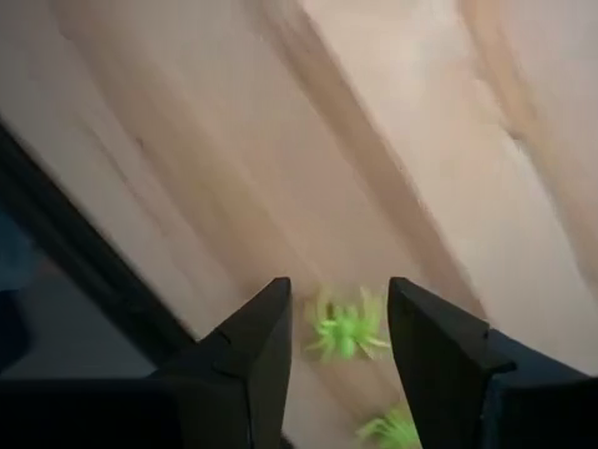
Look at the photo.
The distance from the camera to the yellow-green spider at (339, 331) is 5.9 inches.
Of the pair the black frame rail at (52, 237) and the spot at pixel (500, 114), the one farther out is the black frame rail at (52, 237).
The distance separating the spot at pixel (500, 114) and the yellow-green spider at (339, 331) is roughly 3.6 inches.
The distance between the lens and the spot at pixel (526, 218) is 5.2 inches.
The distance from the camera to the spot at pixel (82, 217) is 5.5 inches.
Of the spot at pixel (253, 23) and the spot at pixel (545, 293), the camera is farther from the spot at pixel (545, 293).
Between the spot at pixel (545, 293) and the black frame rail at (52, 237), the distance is 6.9 inches.
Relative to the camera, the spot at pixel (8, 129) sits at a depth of 5.1 inches.
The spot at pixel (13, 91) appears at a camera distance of 4.9 inches.
